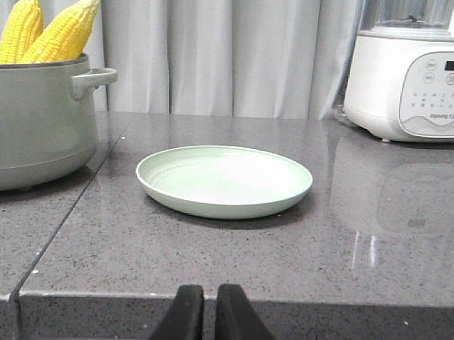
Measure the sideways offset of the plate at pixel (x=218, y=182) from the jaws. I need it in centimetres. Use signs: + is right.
+1.3
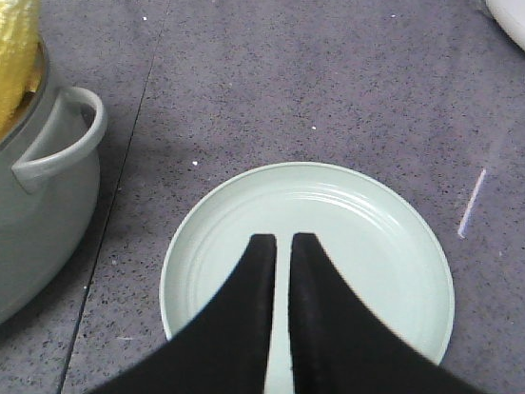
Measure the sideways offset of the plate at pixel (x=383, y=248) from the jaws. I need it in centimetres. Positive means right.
+7.6
